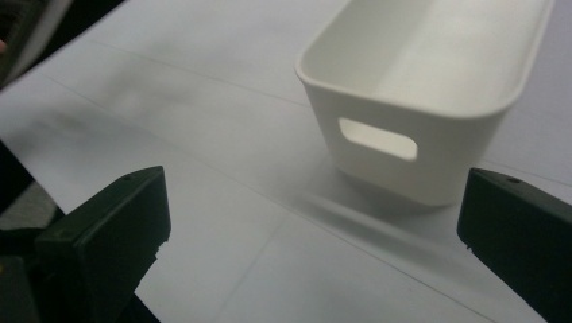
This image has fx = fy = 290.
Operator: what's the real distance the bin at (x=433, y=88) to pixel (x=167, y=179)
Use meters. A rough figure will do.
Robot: about 0.24 m
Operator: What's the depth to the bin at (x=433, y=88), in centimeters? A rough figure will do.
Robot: about 24 cm
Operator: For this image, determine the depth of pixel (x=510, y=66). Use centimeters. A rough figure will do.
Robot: about 23 cm
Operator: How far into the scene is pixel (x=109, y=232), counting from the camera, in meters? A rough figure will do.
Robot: about 0.06 m
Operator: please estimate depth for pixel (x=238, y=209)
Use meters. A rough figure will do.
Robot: about 0.23 m
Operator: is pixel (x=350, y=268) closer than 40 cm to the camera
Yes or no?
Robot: yes
